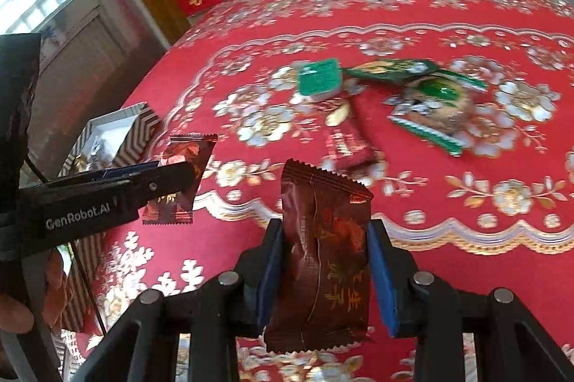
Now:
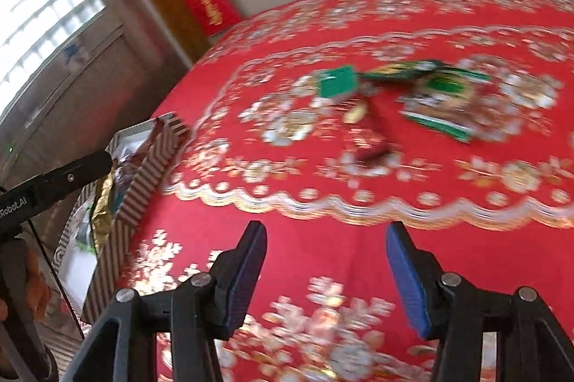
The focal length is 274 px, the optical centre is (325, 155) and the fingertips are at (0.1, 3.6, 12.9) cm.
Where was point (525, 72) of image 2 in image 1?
[521, 80]
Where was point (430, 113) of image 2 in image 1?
[420, 121]
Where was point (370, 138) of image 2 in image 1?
[353, 143]
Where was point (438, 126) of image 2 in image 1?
[428, 136]
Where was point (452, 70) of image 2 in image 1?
[445, 73]
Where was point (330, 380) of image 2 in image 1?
out of view
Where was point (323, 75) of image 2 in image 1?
[304, 67]
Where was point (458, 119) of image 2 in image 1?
[448, 130]
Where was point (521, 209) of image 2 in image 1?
[511, 233]
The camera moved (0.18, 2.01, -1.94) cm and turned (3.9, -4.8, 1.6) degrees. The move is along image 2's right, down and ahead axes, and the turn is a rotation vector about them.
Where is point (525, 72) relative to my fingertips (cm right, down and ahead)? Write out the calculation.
Match in image 1: (521, 80)
Lens distortion: too large to triangulate
Estimated depth ≈ 22.1 cm
Right of the camera ≈ 21.0 cm
Down from the camera ≈ -8.7 cm
From the fingertips = (right, down, depth) - fingertips = (21.0, -8.7, 22.1) - (0.1, 3.6, 12.9) = (20.9, -12.3, 9.2) cm
Would the fingertips close on that exact spot? no
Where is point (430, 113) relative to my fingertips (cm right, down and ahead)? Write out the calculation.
Match in image 1: (420, 121)
Lens distortion: small
Corrected for the turn = (420, 121) rotated by (-3.9, 4.8, -1.6) degrees = (445, 136)
Disparity in y = 136 - 113 = 23 px
Pixels from centre = 136 - 155 = -19 px
Depth = (focal length * move down - pixels from centre * move ahead) / disparity = (274 * 2.01 - (-19) * (-1.94)) / 23 = (550.74 - 36.86) / 23 = 513.88 / 23 = 22.3 cm
Right of the camera ≈ 9.1 cm
Down from the camera ≈ -3.6 cm
From the fingertips = (right, down, depth) - fingertips = (9.1, -3.6, 22.3) - (0.1, 3.6, 12.9) = (9.0, -7.2, 9.4) cm
Would the fingertips close on that exact spot? no
